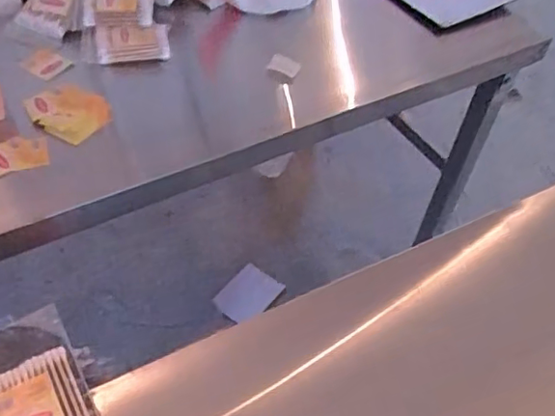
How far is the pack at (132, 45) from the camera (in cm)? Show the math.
Endpoints: (95, 46), (169, 42)
Physical span ≈ 7.7 cm
Apparent span = √((169 − 95)² + (46 − 42)²) = 74 px
Focal length ≈ 590 px
Distance = focal length × physical span / apparent span = 590 × 7.7 / 74 = 61.4 cm
